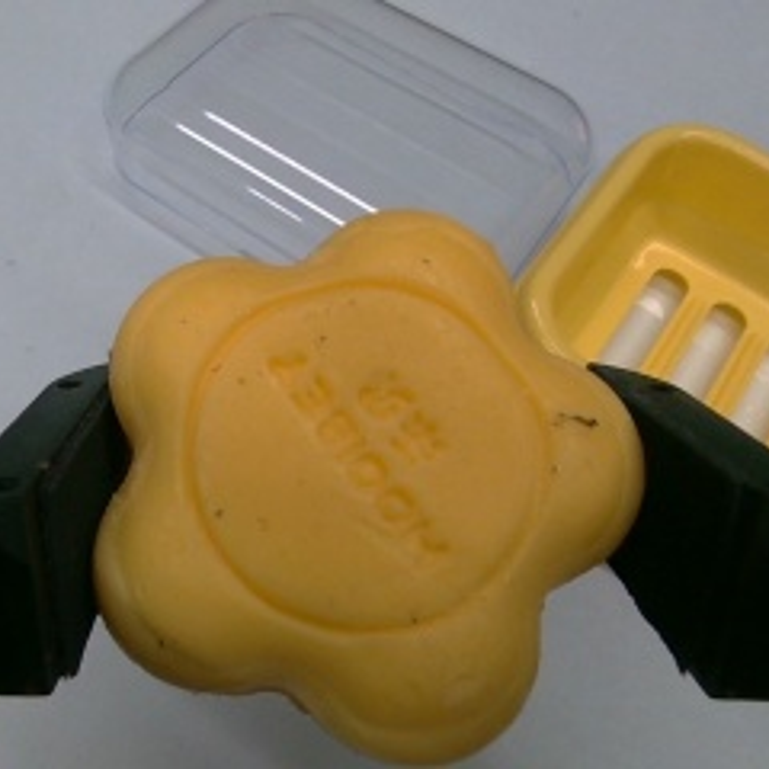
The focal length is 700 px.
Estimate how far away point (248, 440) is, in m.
0.068
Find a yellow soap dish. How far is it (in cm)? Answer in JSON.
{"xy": [722, 280], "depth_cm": 19.2}
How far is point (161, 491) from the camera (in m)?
0.069
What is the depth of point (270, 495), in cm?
6.7
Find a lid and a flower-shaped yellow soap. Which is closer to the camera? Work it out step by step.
Lid: at (305, 113), depth ≈ 22.7 cm
Flower-shaped yellow soap: at (386, 472), depth ≈ 6.7 cm
Compare the depths: 6.7 < 22.7
Answer: flower-shaped yellow soap
